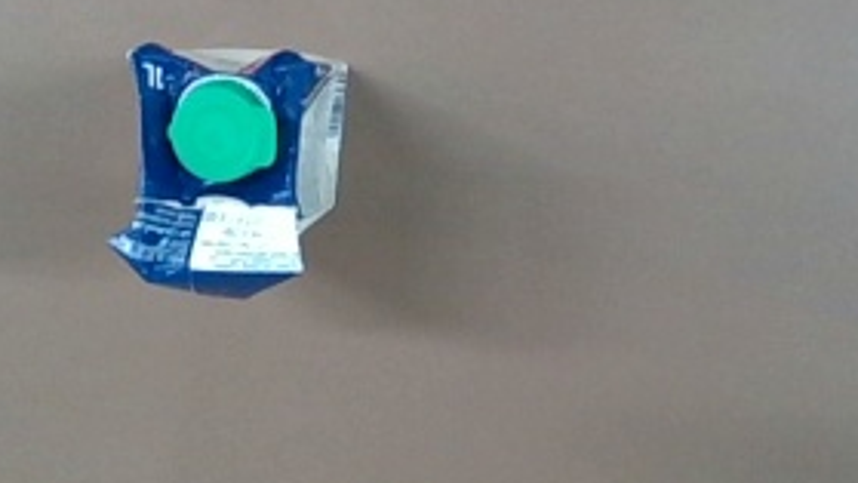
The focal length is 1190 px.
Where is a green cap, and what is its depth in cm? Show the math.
Pixel: (222, 127)
Edge pixels: (177, 150), (268, 104)
Apparent span = sqrt((268 - 177)**2 + (150 - 104)**2) = 102 px
Actual span ~ 3.3 cm
Distance from the camera = focal length * actual span / apparent span = 1190 * 3.3 / 102 = 38.5 cm
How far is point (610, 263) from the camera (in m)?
0.576
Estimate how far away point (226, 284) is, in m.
0.387
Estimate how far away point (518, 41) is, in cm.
56.7
